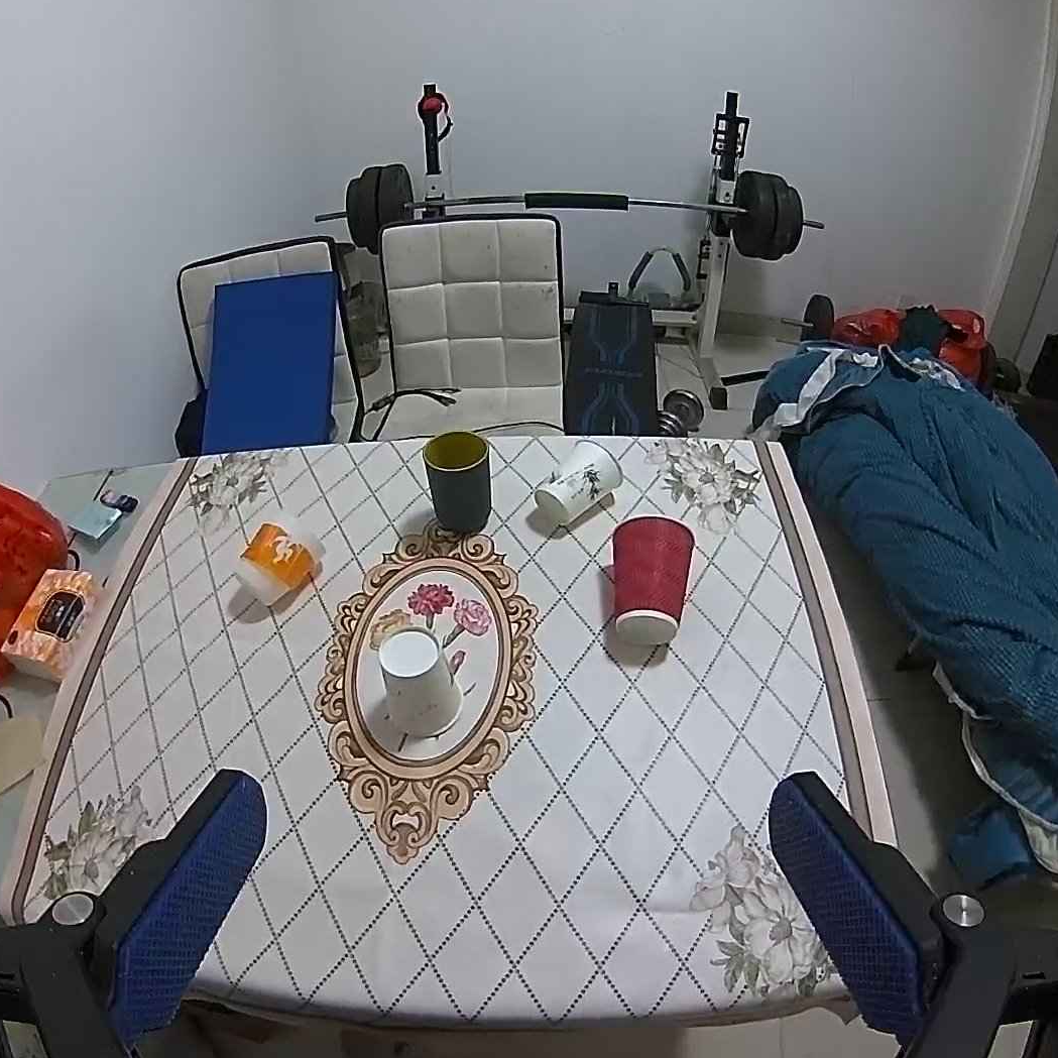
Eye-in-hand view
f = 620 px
### To push the red ribbed cup at (652, 581) closer to the orange cup at (280, 558), which way in the camera image should the gripper shove it, right or left?
Left.

### Which side edge, right or left, would the orange cup at (280, 558) leave the frame through if it took the longest horizontal path out?
Right.

